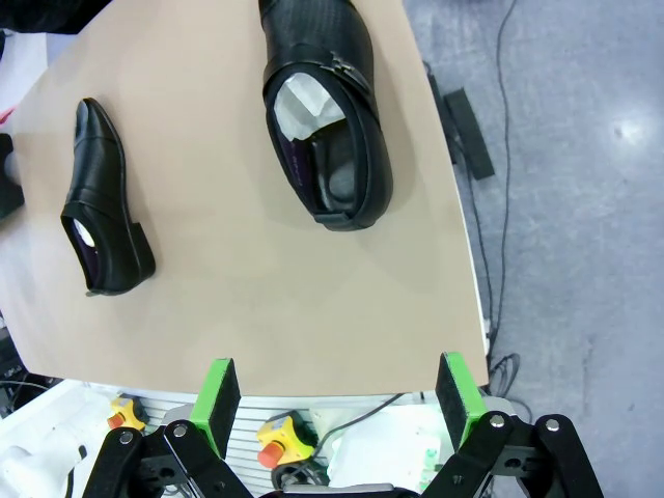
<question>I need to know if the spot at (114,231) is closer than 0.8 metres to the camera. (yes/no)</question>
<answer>yes</answer>
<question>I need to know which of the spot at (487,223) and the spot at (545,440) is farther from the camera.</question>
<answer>spot at (487,223)</answer>
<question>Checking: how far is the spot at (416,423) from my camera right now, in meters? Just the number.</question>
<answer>0.534</answer>
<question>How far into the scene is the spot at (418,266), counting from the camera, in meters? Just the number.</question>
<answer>0.353</answer>
